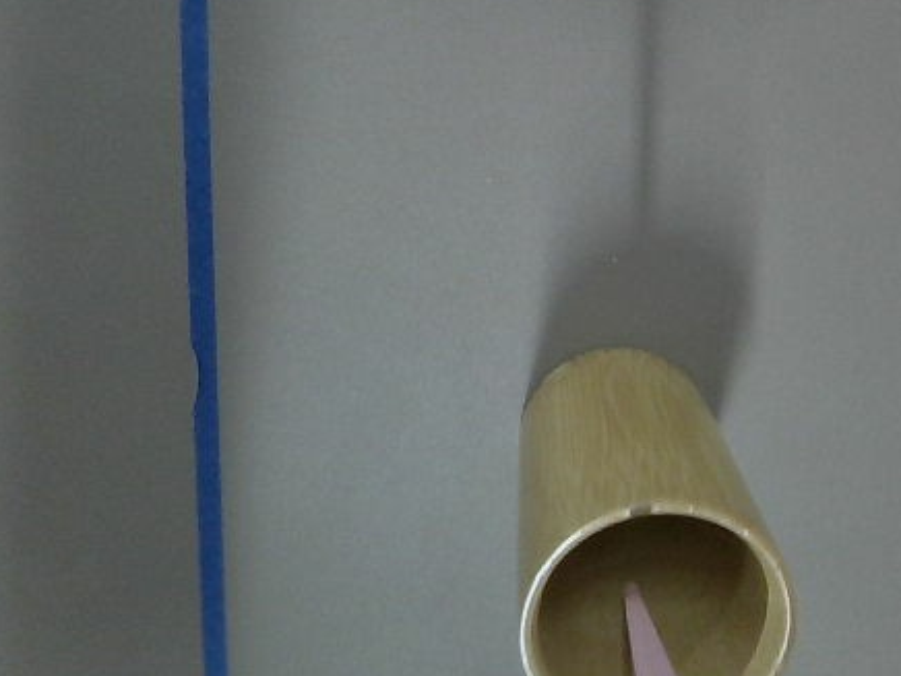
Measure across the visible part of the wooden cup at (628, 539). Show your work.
True size ≈ 7.6 cm
Edge pixels: (521, 539), (771, 539)
Size in pixels = 771 − 521 = 250 px
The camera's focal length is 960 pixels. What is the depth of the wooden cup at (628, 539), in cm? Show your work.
Depth = focal length × true size / size in pixels = 960 × 7.6 / 250 = 29.2 cm
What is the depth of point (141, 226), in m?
0.371
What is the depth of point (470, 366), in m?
0.390
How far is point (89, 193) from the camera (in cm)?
36.7
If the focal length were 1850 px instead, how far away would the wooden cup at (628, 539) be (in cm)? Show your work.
Depth = focal length × true size / size in pixels = 1850 × 7.6 / 250 = 56.2 cm
